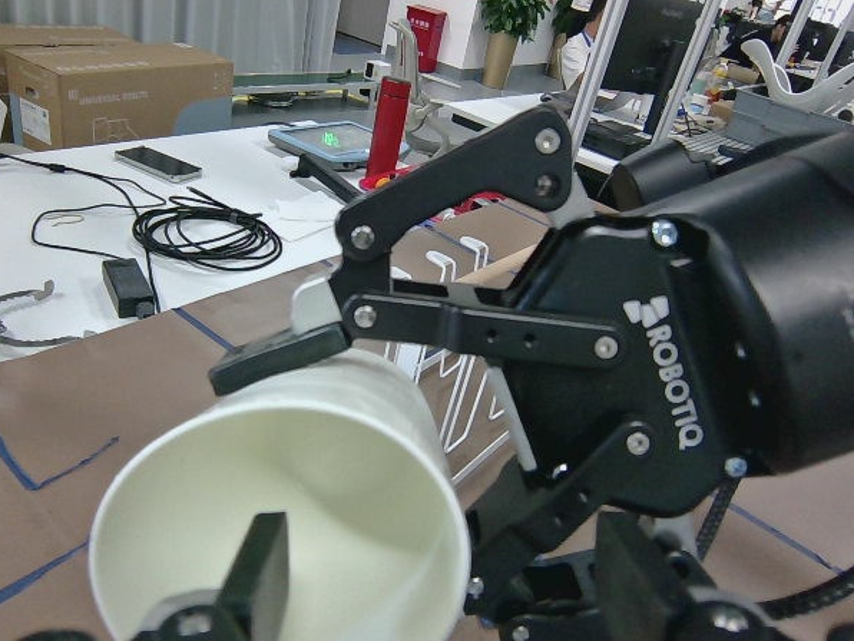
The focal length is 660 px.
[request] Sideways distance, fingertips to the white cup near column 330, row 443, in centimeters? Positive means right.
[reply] -3.2
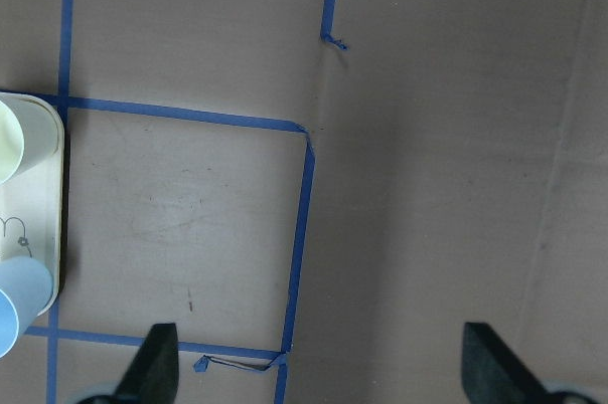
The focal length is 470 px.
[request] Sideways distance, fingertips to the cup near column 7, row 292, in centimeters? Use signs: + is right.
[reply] -25.5
